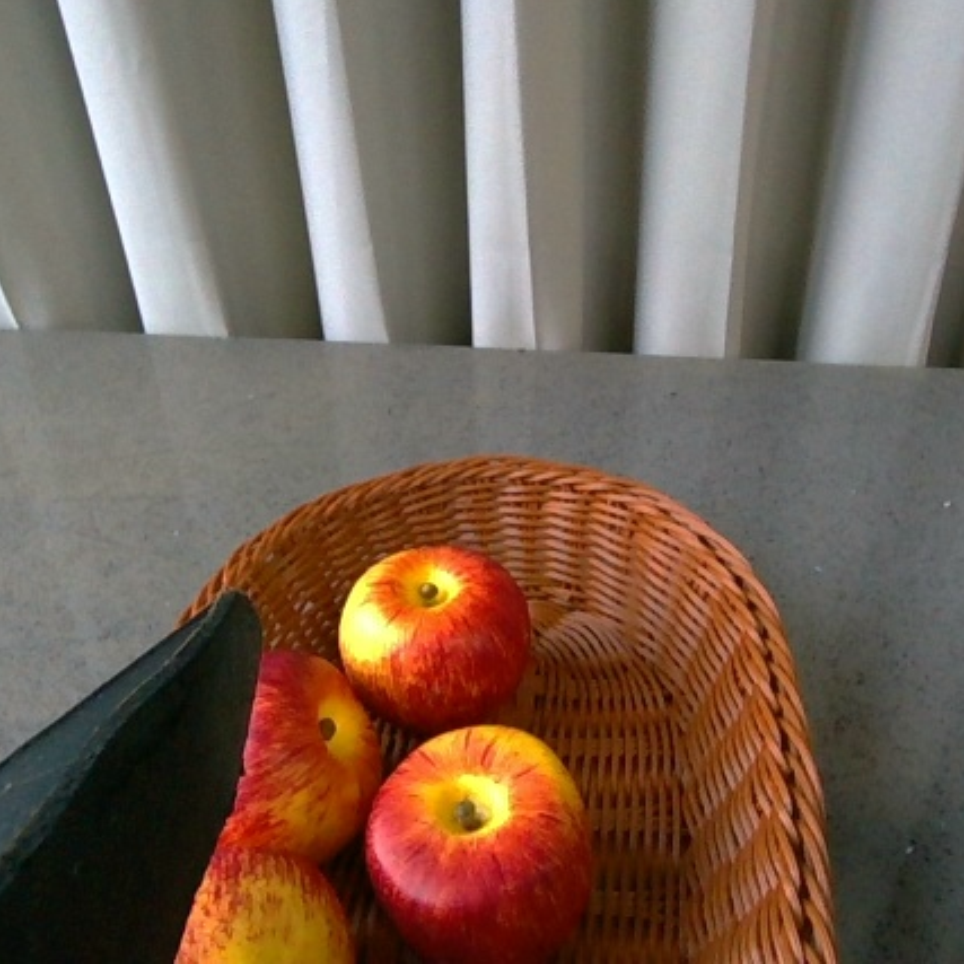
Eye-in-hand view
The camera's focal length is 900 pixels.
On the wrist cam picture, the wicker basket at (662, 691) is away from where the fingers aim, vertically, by 22 cm down.
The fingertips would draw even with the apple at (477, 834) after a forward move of 9 cm.
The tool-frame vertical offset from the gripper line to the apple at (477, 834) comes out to 16 cm down.
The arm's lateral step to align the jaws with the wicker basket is 5 cm right.
